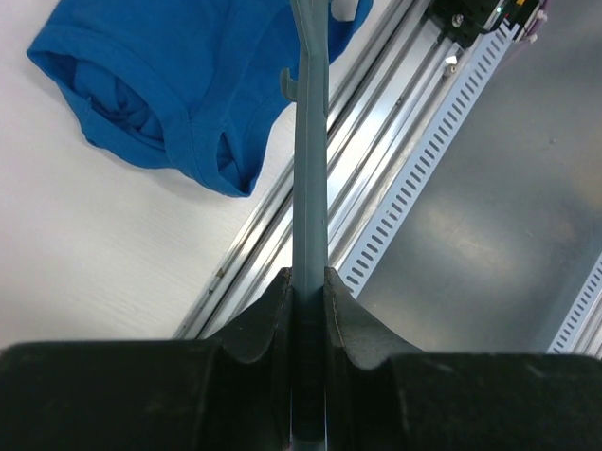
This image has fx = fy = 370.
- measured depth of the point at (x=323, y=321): 11 centimeters
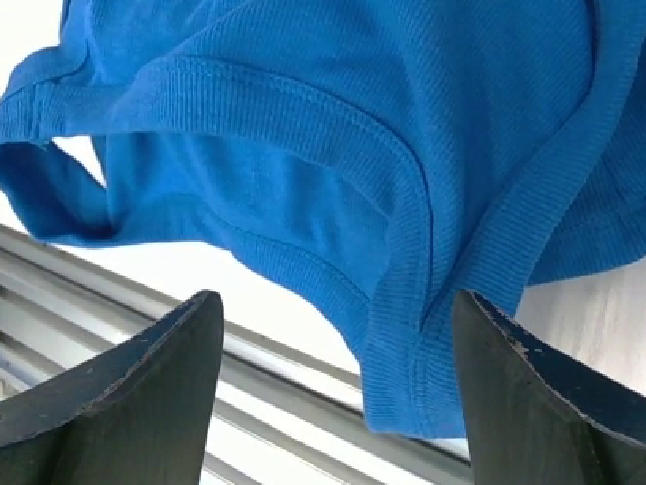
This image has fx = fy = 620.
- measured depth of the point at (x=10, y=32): 37 centimeters
